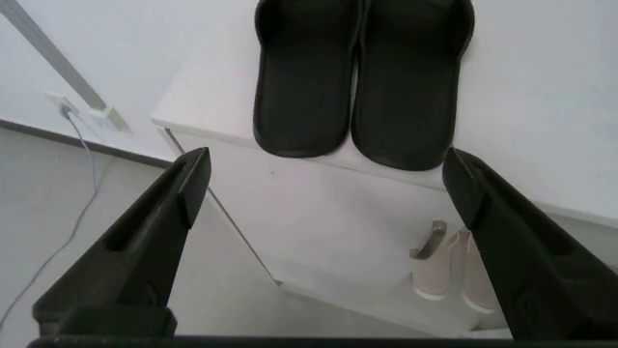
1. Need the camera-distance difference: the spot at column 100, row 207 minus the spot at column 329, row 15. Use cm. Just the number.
88.2
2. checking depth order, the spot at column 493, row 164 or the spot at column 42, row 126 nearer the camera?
spot at column 493, row 164
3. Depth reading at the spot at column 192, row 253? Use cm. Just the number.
109.2
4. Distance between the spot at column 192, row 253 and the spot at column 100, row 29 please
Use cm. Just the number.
72.5
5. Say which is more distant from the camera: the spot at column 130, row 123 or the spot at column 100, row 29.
spot at column 130, row 123
